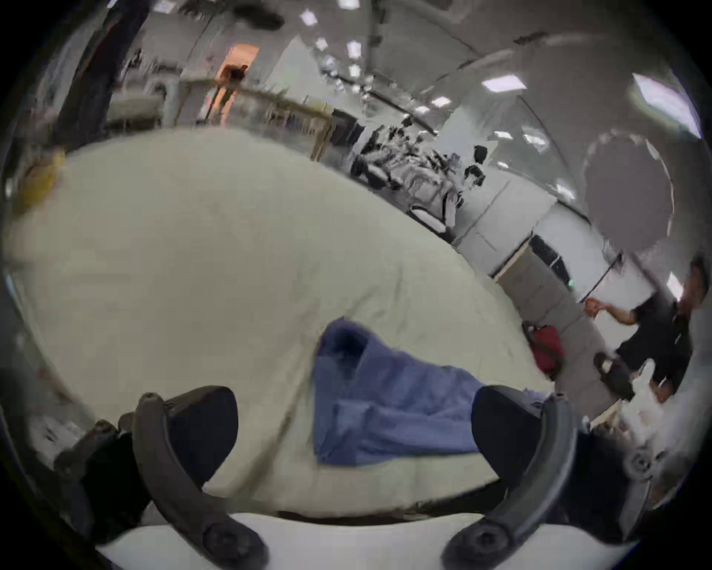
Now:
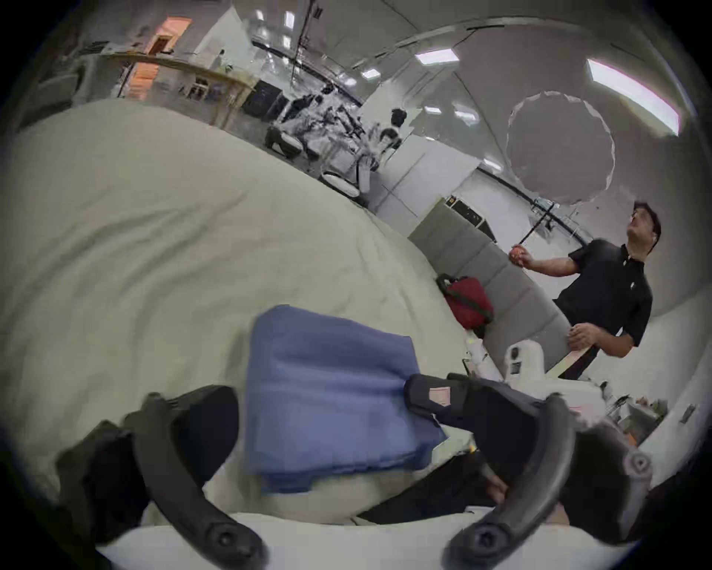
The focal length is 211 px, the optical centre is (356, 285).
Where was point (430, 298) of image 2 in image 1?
[520, 345]
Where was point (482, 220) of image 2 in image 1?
[557, 257]
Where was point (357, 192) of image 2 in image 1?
[444, 227]
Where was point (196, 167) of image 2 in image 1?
[360, 228]
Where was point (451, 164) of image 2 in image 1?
[530, 200]
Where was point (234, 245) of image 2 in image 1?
[425, 313]
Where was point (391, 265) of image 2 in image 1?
[494, 316]
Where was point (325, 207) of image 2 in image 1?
[445, 262]
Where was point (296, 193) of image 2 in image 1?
[425, 250]
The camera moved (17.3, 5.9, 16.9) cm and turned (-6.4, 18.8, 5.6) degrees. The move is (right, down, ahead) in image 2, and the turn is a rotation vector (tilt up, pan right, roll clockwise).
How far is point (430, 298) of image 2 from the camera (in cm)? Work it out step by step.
In image 1: (520, 345)
Lens distortion: too large to triangulate
Estimated depth ~ 71.6 cm
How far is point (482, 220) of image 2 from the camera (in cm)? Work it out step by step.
In image 1: (557, 257)
Lens distortion: too large to triangulate
Estimated depth ~ 361.3 cm
